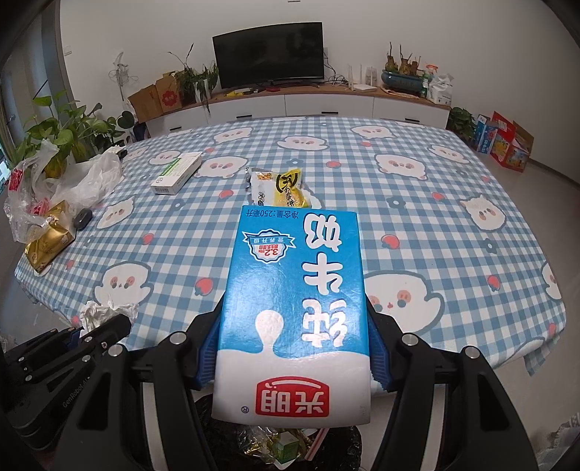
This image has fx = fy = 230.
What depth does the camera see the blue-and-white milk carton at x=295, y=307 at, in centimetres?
9.4 centimetres
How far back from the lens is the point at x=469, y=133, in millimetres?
1203 millimetres
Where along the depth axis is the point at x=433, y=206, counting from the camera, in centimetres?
29.8 centimetres
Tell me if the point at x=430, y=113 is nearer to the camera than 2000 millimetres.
yep
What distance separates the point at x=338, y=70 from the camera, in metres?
1.260 metres
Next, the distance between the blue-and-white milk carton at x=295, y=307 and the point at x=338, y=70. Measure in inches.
66.6 inches
